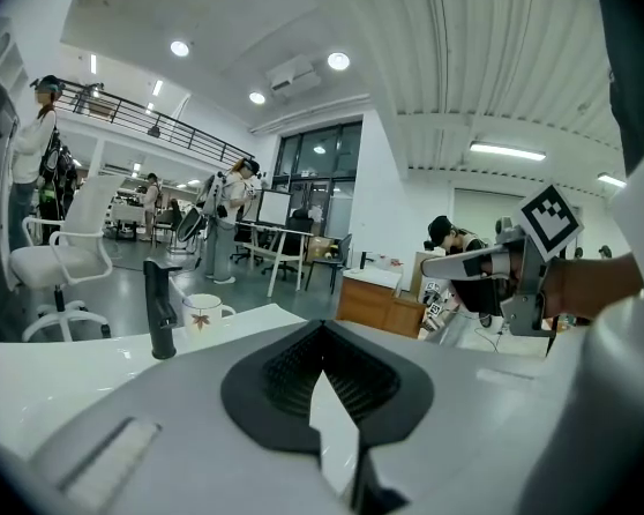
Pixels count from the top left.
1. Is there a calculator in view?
No.
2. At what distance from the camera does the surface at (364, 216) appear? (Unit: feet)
13.4 ft.
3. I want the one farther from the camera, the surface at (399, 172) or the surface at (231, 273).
The surface at (399, 172).
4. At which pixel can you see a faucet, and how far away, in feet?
Not in the image.
